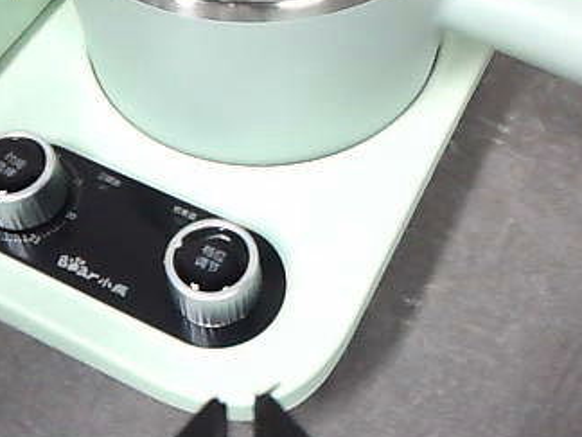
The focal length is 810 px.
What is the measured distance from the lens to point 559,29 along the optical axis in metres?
0.281

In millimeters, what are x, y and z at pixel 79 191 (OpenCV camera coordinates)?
(-82, -11, 312)

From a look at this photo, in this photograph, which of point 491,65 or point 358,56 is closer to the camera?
point 358,56

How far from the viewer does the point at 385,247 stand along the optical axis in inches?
11.97

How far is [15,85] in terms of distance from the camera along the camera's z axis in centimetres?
34.0

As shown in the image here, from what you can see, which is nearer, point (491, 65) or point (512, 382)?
point (512, 382)

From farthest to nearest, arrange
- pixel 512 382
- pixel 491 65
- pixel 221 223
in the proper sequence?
pixel 491 65, pixel 512 382, pixel 221 223

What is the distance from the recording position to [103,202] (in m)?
0.309

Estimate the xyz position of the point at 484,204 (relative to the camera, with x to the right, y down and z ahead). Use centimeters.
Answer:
(8.9, -0.7, 38.0)

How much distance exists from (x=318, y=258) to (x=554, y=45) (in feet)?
0.357

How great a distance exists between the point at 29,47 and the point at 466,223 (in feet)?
0.690

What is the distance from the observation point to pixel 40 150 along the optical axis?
29.7cm

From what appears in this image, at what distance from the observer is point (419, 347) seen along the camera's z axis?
342mm

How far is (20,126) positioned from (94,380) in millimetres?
109

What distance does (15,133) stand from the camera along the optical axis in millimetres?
301

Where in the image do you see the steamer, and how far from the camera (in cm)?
(259, 72), 27.4 cm

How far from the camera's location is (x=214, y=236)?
0.924ft

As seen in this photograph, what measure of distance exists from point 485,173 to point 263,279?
147 millimetres
